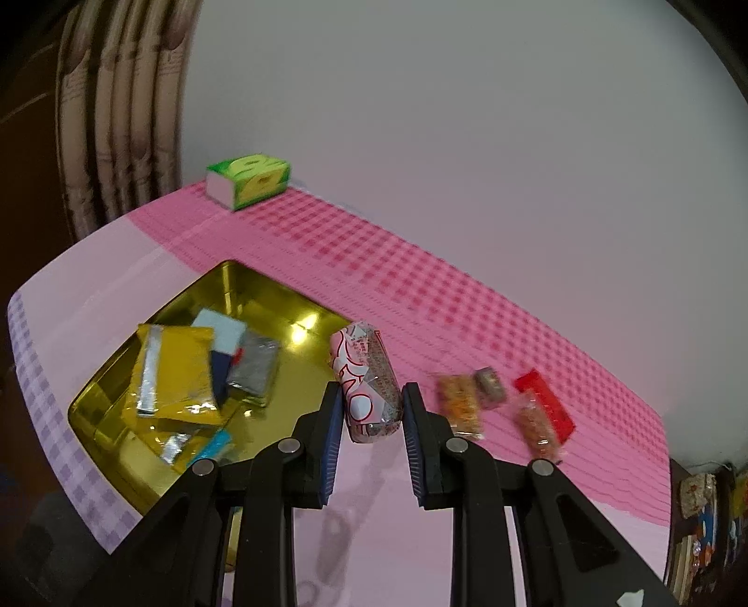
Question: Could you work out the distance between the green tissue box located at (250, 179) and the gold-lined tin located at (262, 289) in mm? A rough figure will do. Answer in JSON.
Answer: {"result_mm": 247}

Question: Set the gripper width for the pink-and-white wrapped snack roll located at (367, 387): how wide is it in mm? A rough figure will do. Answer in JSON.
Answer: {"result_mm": 23}

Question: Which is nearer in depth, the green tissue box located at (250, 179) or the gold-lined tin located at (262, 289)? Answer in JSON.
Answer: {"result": "gold-lined tin"}

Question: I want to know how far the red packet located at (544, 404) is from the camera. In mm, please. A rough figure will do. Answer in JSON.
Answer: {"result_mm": 315}

